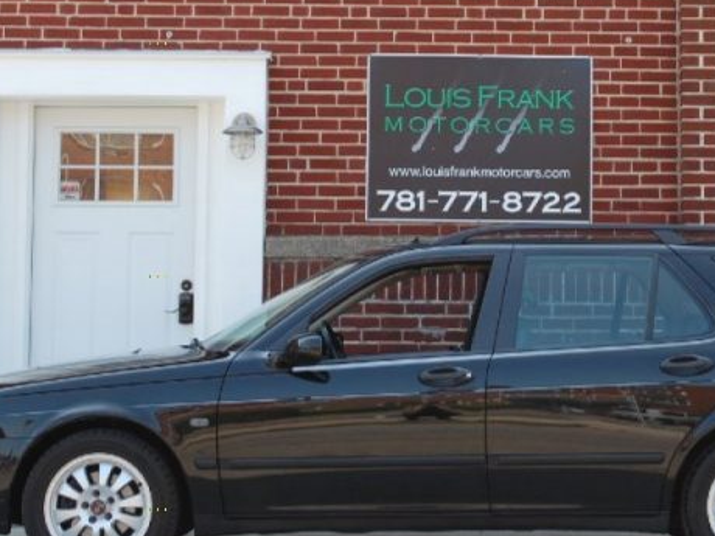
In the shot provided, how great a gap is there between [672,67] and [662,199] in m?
0.87

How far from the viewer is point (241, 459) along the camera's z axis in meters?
7.71

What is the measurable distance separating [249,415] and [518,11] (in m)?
4.05

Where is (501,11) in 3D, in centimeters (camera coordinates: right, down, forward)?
(94, -168, 1061)

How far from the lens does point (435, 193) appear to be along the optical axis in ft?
34.6

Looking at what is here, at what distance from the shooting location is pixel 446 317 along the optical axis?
32.3 feet

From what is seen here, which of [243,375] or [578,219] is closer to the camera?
[243,375]

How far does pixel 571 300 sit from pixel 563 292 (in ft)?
0.27

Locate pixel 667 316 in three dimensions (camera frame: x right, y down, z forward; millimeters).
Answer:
(1505, 236, 7896)

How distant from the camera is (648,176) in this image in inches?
416

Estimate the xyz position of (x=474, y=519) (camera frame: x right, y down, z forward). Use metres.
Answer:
(0.56, 1.19, 7.78)

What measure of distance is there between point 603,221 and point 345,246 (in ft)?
5.47

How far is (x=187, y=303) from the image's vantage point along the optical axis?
10553mm

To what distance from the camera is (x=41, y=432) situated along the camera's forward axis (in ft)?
25.4

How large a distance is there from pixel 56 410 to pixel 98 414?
20cm

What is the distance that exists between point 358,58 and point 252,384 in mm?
3500

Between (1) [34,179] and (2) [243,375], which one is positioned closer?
(2) [243,375]

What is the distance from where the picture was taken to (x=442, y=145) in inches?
415

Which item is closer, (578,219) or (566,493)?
(566,493)

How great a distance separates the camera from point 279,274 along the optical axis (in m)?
10.5

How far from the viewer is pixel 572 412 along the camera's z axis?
7707 millimetres
